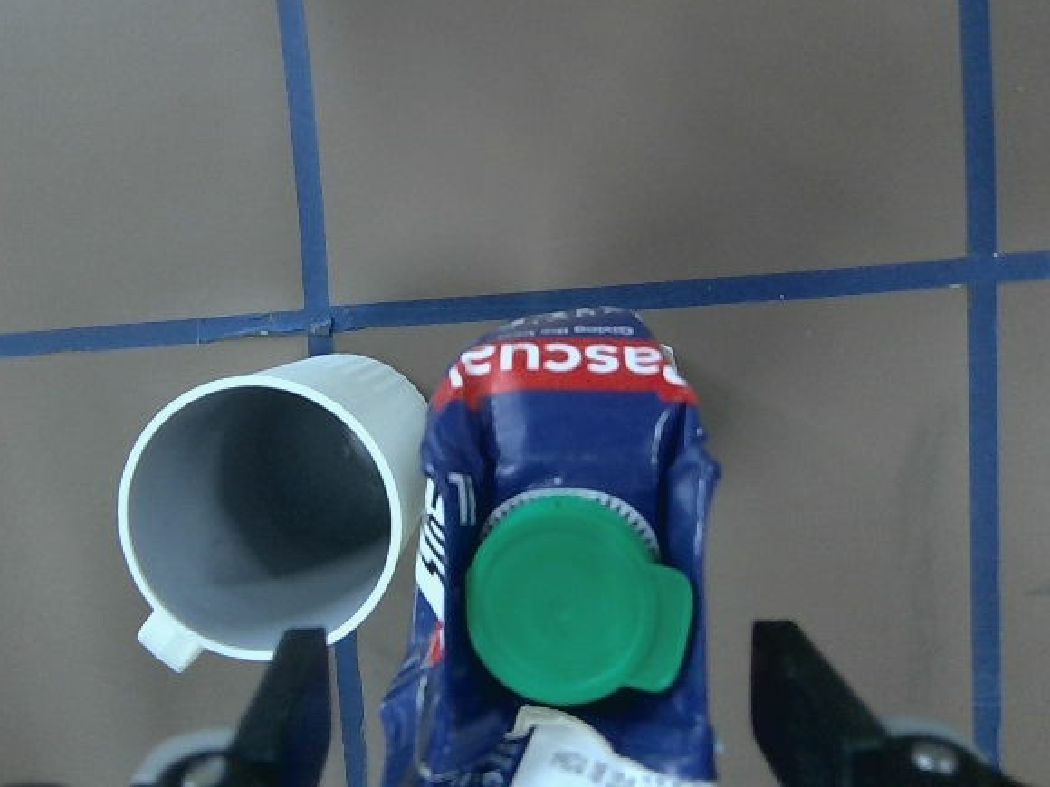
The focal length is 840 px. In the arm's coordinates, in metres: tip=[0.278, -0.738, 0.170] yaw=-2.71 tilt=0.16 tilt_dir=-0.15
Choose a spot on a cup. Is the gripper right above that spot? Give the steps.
Cup: at (261, 527)
Going straight down, the gripper lands at: (536, 655)
Offset right in the picture ≈ -0.111 m
Offset up in the picture ≈ -0.008 m, ignoring height (the point only appears above the landing spot because of the viewpoint)
Picture right, in the arm's axes = (cos(yaw), sin(yaw)) = (cos(-2.71), sin(-2.71)) = (-0.908, -0.418)
Picture up, in the arm's axes = (-sin(yaw), cos(yaw)) = (0.418, -0.908)
Move = offset right * picture right + offset up * picture up = -0.111 * (-0.908, -0.418) + (-0.008) * (0.418, -0.908) = (0.097, 0.054) m
Goal = tip + move = (0.278, -0.738) + (0.097, 0.054) = (0.375, -0.684) m
Distance to move = sqrt(0.097^2 + 0.054^2) = 0.111 m
Lined up (within 0.02 m)? 0.111 >= 0.02, so no
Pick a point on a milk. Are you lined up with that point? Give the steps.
Milk: at (569, 550)
Going straight down, the gripper lands at: (536, 655)
Offset right in the picture ≈ 0.008 m
Offset up in the picture ≈ 0.026 m
Picture right, in the arm's axes = (cos(yaw), sin(yaw)) = (cos(-2.71), sin(-2.71)) = (-0.908, -0.418)
Picture up, in the arm's axes = (-sin(yaw), cos(yaw)) = (0.418, -0.908)
Move = offset right * picture right + offset up * picture up = 0.008 * (-0.908, -0.418) + 0.026 * (0.418, -0.908) = (0.004, -0.027) m
Goal = tip + move = (0.278, -0.738) + (0.004, -0.027) = (0.282, -0.765) m
Distance to move = sqrt(0.004^2 + (-0.027)^2) = 0.027 m
Lined up (within 0.02 m)? 0.027 >= 0.02, so no
